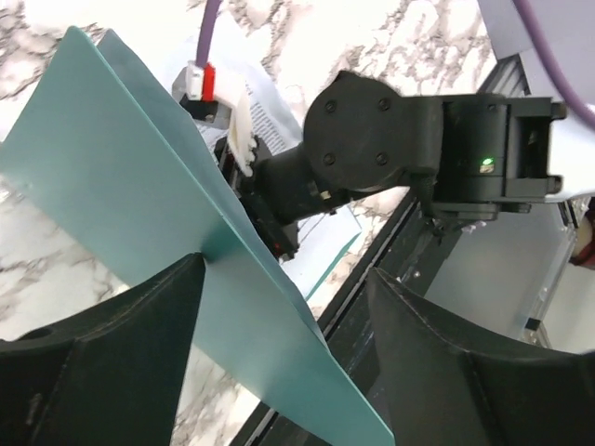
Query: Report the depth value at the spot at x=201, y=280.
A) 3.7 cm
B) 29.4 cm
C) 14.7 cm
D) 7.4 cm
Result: C
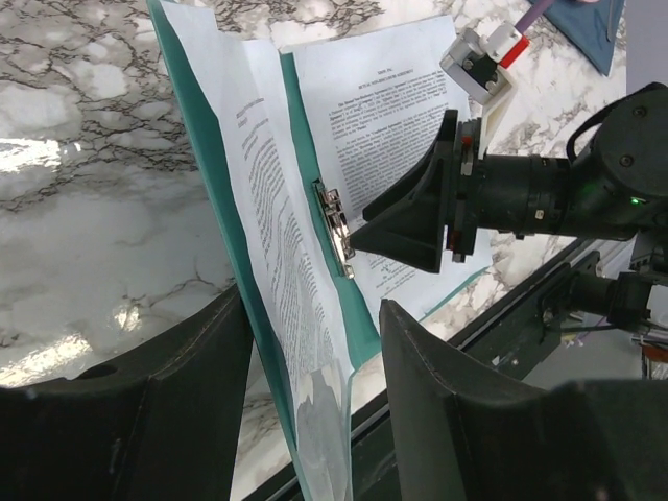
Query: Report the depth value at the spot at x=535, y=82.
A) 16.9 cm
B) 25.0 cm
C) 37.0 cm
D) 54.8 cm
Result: D
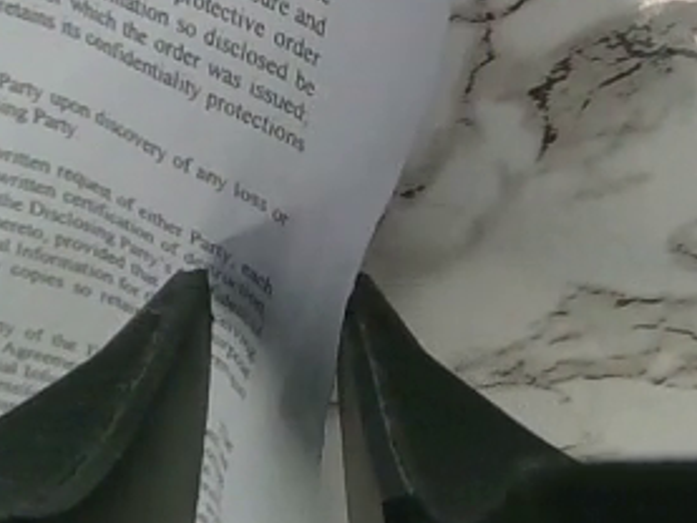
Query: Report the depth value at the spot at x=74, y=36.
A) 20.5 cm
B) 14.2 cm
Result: B
